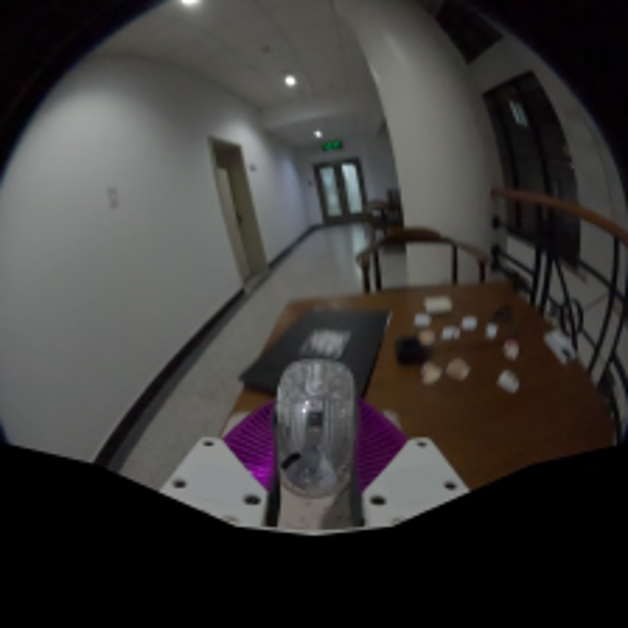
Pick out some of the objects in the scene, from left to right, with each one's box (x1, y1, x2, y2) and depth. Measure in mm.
white door: [216, 168, 250, 280], 3220 mm
black laptop: [241, 311, 390, 398], 500 mm
wooden chair: [356, 227, 491, 294], 1230 mm
small black box: [395, 336, 432, 364], 404 mm
small white block: [415, 314, 432, 328], 526 mm
small white block: [463, 317, 477, 331], 478 mm
small white block: [496, 370, 519, 392], 308 mm

